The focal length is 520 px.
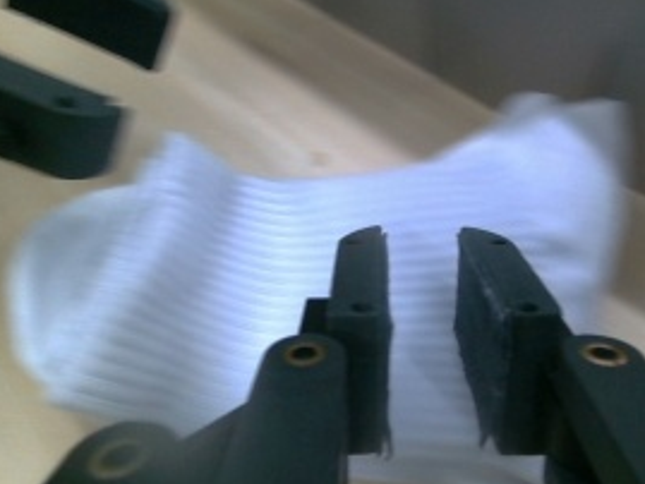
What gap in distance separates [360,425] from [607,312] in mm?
91

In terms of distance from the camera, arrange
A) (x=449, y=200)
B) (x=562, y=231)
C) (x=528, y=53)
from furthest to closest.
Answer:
(x=528, y=53) → (x=449, y=200) → (x=562, y=231)

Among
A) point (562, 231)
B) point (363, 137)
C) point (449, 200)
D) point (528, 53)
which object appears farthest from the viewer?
point (363, 137)

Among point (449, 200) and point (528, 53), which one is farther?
point (528, 53)

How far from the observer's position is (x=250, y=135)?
7.40 inches

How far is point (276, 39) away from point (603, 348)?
18.1 centimetres

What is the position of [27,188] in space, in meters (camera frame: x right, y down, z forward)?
(-0.105, -0.019, 0.198)

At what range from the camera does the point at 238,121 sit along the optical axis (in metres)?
0.193

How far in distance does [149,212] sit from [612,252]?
0.414 ft

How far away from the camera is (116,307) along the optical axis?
12.7cm

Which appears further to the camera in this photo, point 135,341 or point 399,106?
point 399,106

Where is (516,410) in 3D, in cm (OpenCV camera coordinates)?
(2.8, 2.5, 7.4)

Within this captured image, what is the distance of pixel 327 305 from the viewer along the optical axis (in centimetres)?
8.2

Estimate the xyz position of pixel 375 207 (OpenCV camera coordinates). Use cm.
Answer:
(1.4, -0.9, 13.2)

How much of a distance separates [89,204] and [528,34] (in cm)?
12.2

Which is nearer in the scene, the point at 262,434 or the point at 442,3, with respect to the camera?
the point at 262,434

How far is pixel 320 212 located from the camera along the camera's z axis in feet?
0.467

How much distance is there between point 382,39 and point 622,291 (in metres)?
0.120

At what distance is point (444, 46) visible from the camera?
0.535 feet

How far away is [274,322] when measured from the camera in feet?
0.420

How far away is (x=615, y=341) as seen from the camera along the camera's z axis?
67 mm

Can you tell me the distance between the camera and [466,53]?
15.7cm

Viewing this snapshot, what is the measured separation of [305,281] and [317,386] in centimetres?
7.2
